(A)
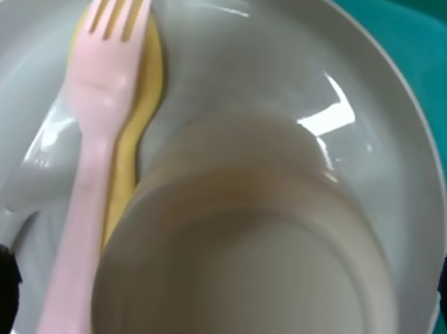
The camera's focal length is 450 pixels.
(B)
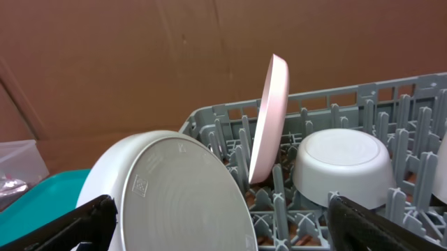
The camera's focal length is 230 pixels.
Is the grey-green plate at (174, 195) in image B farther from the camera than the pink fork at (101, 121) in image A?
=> Yes
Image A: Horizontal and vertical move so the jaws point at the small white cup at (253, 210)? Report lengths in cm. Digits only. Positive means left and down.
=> [-0.5, -2.2]
